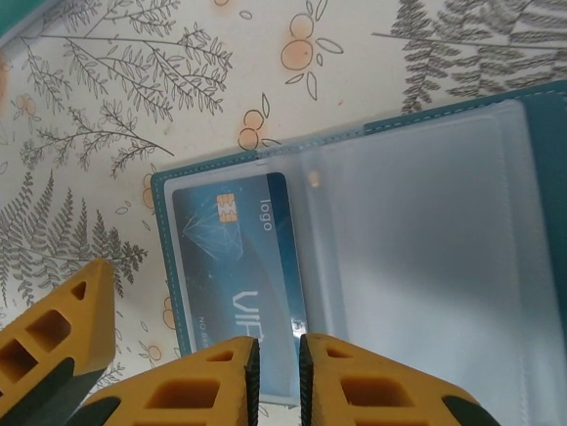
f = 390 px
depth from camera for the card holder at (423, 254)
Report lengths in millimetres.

124

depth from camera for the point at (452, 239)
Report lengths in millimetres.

120

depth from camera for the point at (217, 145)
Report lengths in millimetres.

163

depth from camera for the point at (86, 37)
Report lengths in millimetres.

192

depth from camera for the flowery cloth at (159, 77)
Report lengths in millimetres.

173

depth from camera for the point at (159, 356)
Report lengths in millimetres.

196

